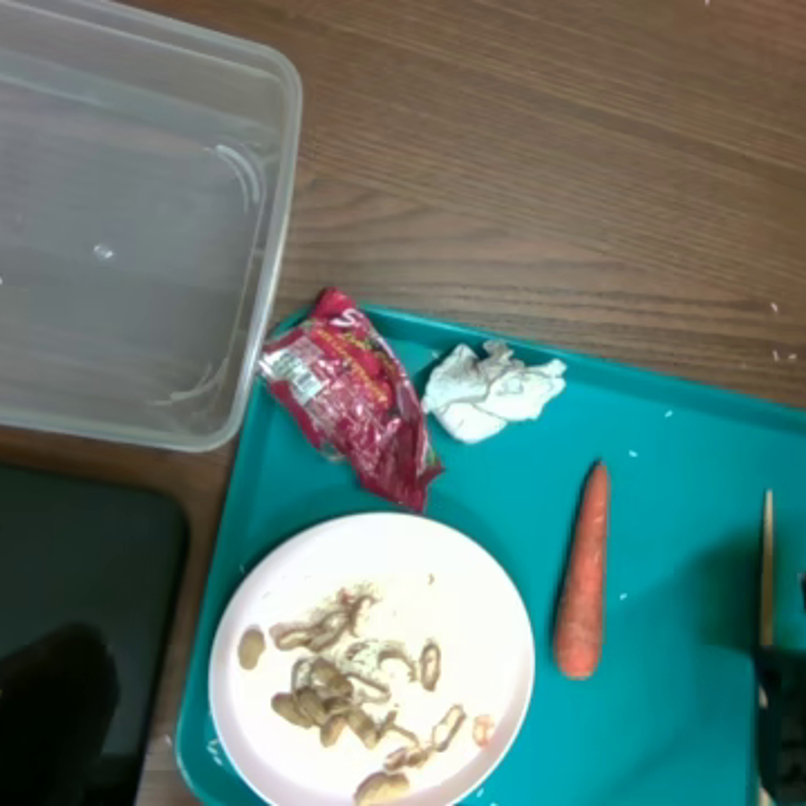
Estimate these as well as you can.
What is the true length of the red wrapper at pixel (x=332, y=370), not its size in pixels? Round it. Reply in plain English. I make the red wrapper at pixel (x=332, y=370) about 12 cm.
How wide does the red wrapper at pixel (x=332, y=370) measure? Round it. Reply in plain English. Roughly 7 cm.
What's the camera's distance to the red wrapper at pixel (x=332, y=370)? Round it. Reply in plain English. It's about 41 cm away.
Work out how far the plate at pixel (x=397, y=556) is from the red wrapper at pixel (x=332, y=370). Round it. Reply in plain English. Just about 12 cm.
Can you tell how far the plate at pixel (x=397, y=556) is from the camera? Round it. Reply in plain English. Looks like 43 cm.
